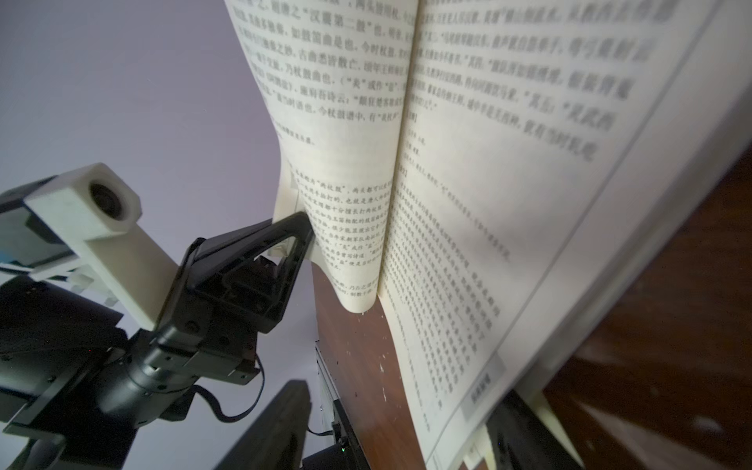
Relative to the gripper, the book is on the right.
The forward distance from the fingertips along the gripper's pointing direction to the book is 2.7 cm.
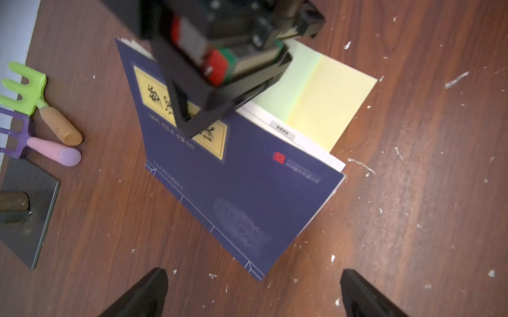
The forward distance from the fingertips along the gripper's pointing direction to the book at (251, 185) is 4.2 cm.
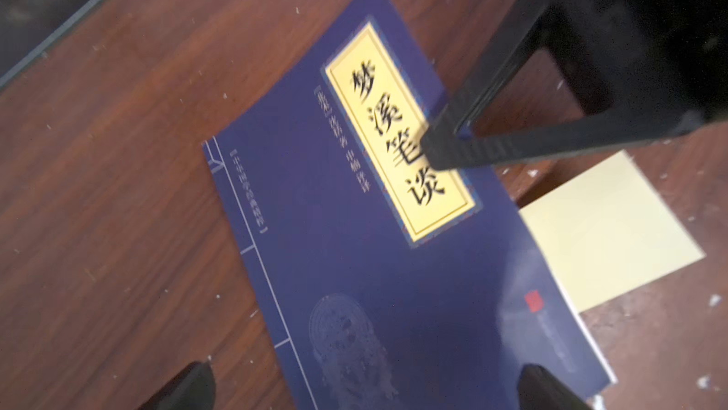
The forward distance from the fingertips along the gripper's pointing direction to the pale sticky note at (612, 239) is 6.2 cm.
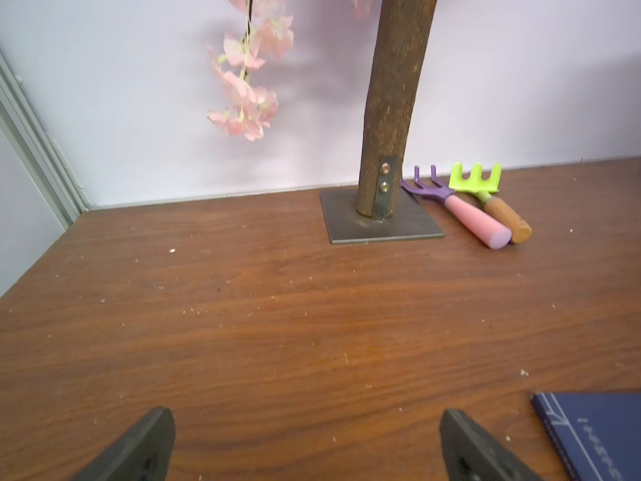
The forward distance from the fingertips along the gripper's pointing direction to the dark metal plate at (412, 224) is 26.1 cm.
